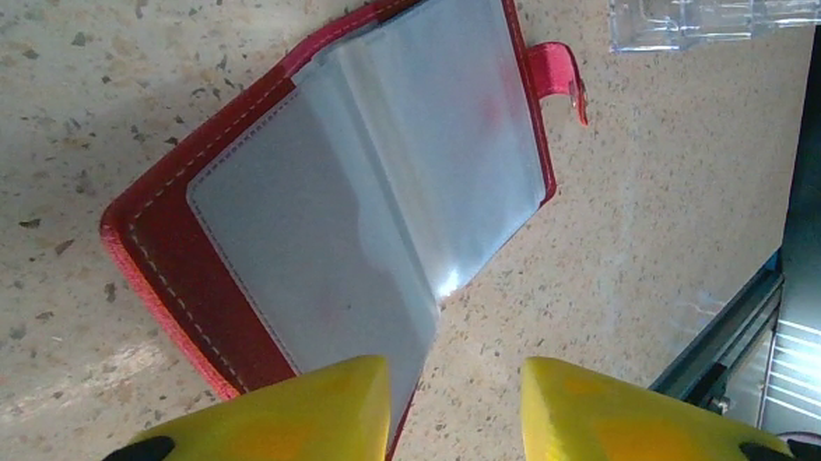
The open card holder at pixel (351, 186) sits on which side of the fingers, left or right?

left

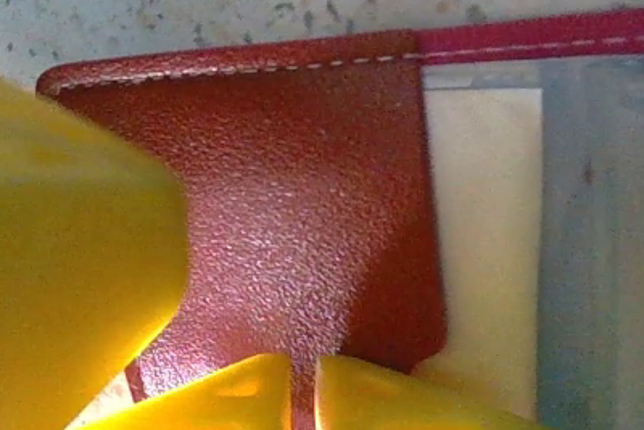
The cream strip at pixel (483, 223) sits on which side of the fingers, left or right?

right

